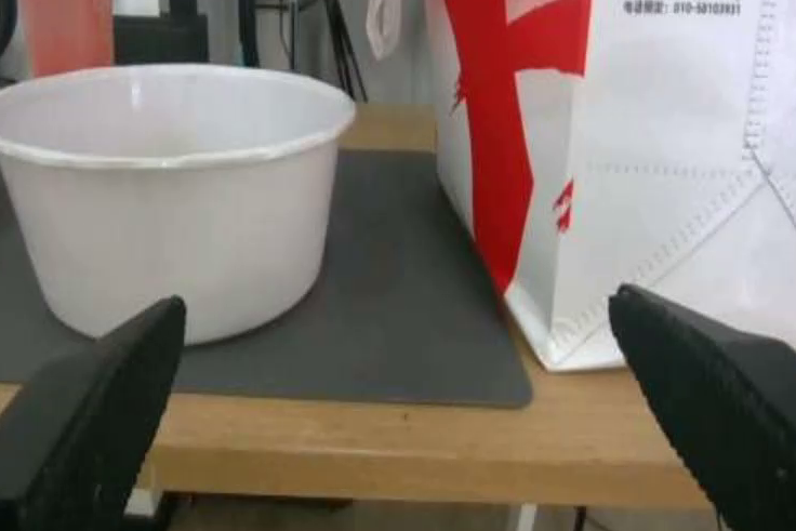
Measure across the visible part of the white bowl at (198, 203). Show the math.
Real size ≈ 17.8 cm
Edges: (8, 191), (328, 212)
Apparent size = √((328 - 8)² + (212 - 191)²) = 321 px
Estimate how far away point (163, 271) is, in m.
0.28
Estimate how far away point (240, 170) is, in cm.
26.9
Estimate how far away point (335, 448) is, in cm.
25.2
